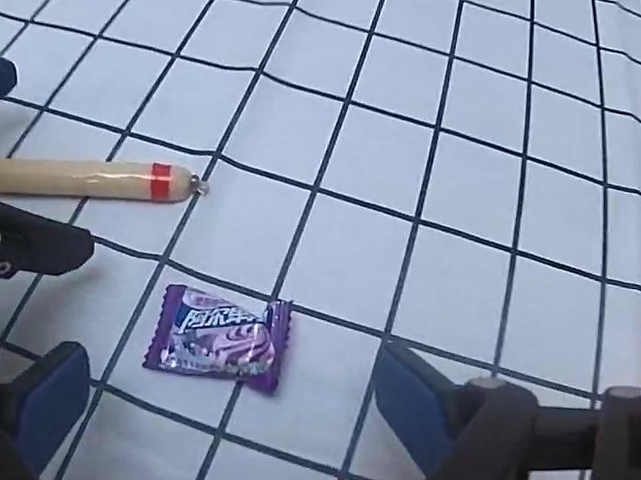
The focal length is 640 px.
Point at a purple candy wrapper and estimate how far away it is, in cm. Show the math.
Location: (204, 334)
Edge pixels: (158, 322), (285, 349)
Size in pixels = √((285 − 158)² + (349 − 322)²) = 130 px
True size ≈ 4.1 cm
Depth = focal length × true size ÷ size in pixels = 640 × 4.1 ÷ 130 = 20.2 cm
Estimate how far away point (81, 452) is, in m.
0.178
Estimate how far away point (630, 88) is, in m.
0.273
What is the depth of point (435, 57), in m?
0.278
